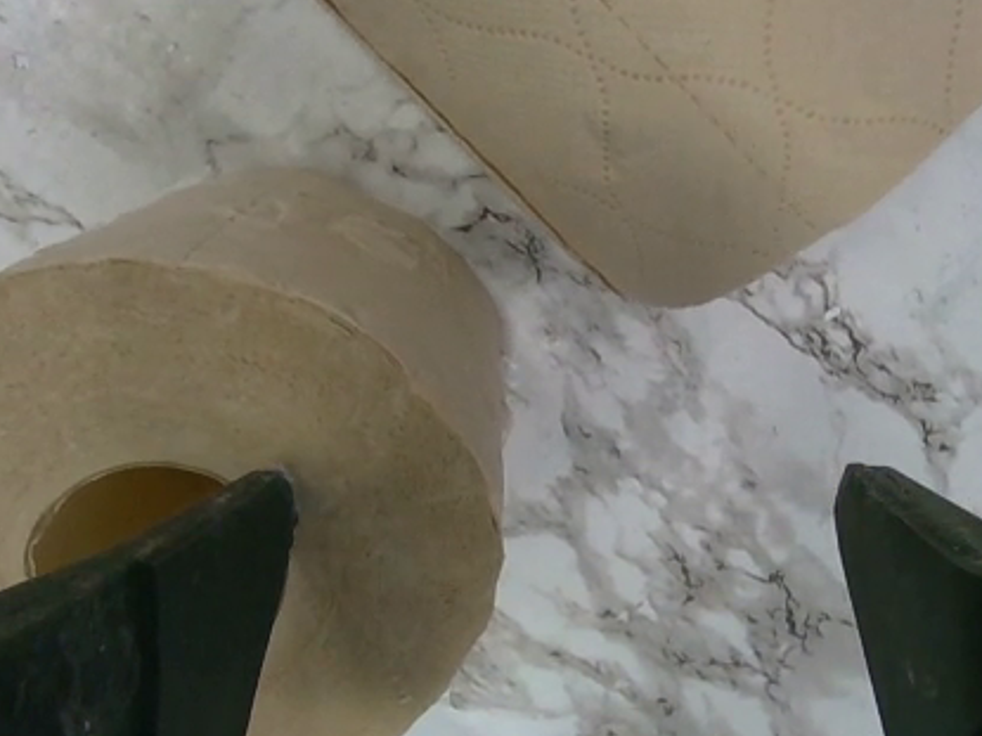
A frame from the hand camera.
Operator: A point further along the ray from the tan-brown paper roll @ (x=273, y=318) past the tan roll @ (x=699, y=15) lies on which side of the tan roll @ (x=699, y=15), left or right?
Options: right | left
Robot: right
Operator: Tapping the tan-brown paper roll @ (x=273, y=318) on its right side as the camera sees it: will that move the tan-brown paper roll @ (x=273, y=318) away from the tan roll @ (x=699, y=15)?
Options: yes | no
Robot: yes
